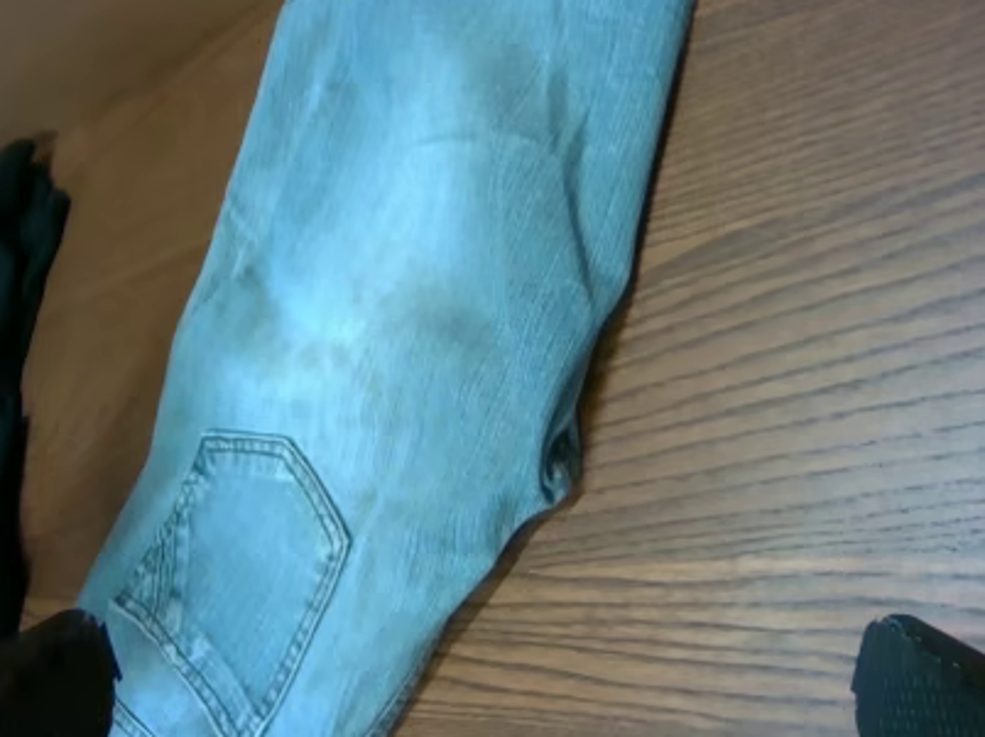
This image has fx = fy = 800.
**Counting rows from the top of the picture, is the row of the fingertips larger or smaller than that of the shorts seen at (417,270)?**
Larger

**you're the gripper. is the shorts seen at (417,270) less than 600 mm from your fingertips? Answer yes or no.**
Yes

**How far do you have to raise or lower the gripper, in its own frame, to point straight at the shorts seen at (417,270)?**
Down 42 mm

